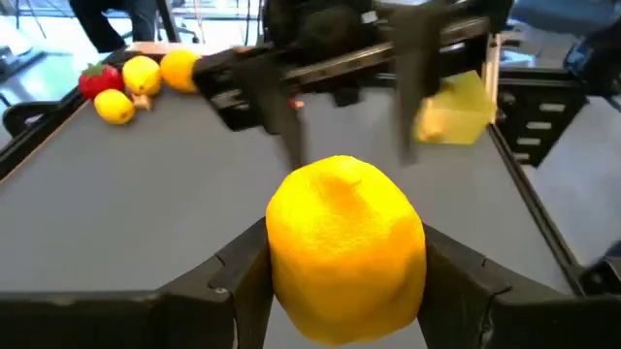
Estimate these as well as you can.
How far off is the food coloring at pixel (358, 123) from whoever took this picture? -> I don't see any food coloring in this image.
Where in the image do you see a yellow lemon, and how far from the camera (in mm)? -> (345, 246), 79 millimetres
